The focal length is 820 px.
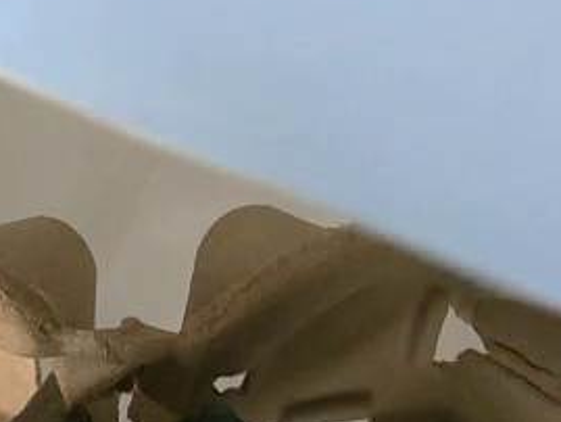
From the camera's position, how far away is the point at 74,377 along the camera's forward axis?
104 mm

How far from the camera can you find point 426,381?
0.515 ft

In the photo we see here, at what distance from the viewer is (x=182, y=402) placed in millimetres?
107

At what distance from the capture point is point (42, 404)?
10.8 centimetres

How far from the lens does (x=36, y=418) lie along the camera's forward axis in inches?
4.02

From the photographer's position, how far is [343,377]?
145 millimetres

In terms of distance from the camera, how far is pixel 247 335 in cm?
10.4

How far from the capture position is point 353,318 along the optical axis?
0.137 meters
